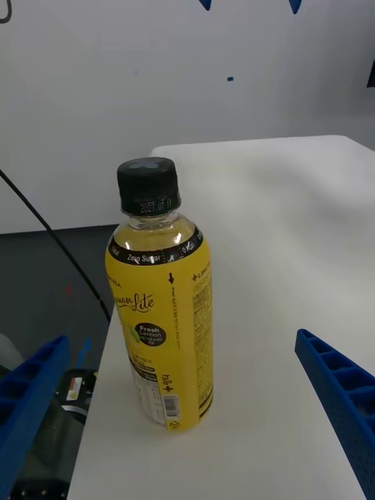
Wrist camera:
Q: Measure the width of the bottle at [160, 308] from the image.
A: 2.3 inches.
